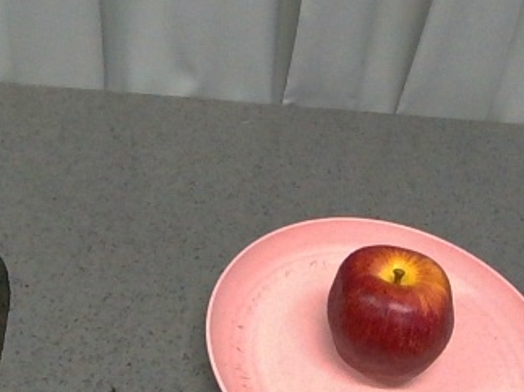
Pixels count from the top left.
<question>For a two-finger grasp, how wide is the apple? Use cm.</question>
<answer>7.3cm</answer>
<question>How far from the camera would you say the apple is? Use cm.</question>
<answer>37.4cm</answer>
